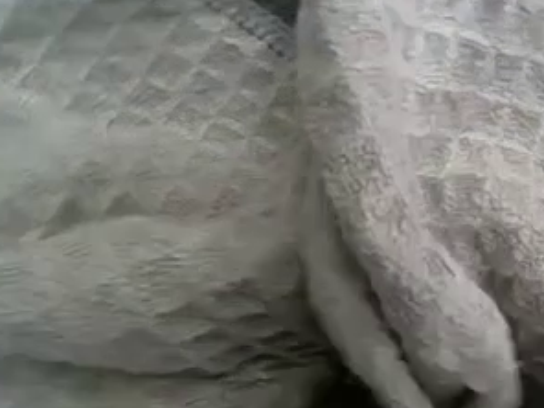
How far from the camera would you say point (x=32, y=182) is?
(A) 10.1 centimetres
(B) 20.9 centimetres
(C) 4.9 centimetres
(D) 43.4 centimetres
(A) 10.1 centimetres
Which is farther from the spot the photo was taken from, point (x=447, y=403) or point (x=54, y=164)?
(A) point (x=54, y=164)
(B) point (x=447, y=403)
(A) point (x=54, y=164)
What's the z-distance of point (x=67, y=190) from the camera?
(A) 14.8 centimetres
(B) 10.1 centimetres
(B) 10.1 centimetres
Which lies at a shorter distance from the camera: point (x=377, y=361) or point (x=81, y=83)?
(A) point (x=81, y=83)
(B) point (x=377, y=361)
(B) point (x=377, y=361)
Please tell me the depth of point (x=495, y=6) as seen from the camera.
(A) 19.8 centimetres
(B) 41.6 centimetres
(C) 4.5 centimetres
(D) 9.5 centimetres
(D) 9.5 centimetres
